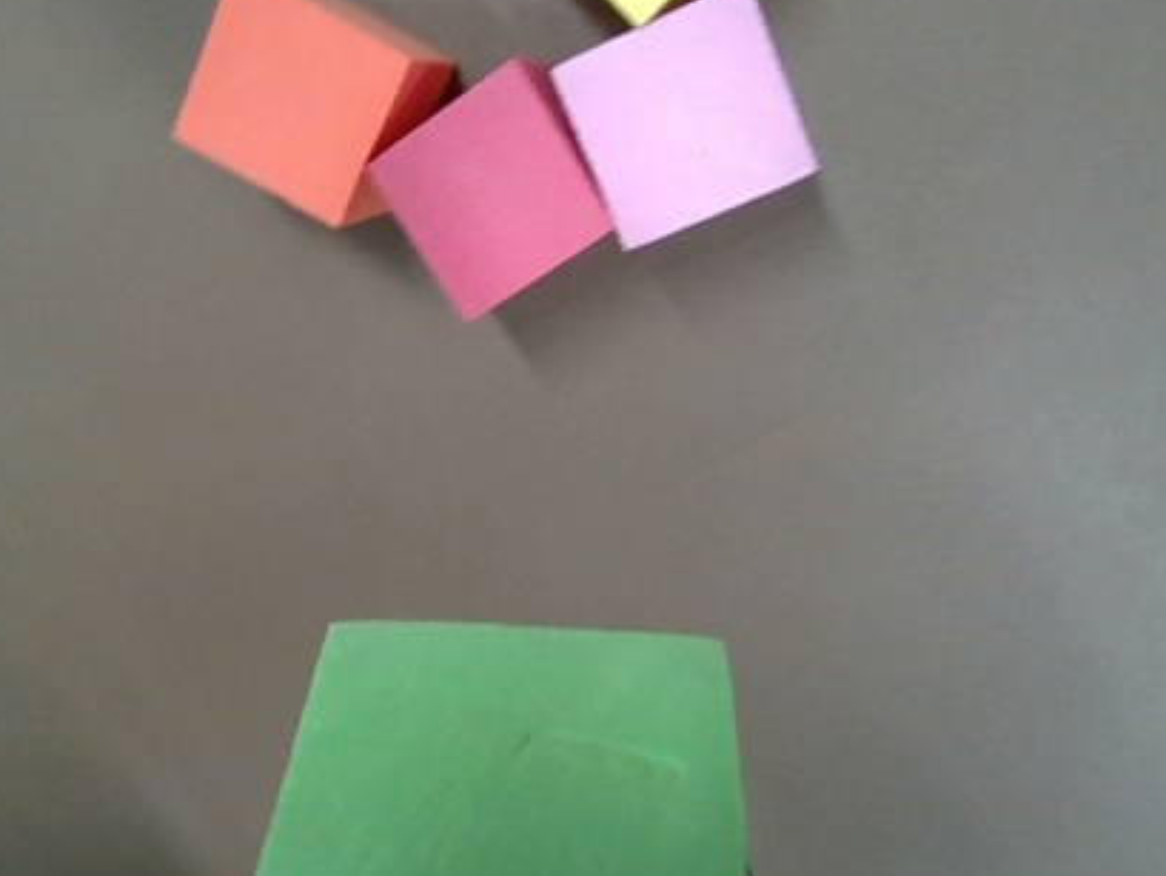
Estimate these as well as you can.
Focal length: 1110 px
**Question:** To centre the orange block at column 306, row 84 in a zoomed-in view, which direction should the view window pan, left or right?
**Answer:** left

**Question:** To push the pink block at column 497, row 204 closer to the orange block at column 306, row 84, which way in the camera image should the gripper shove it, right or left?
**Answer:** left

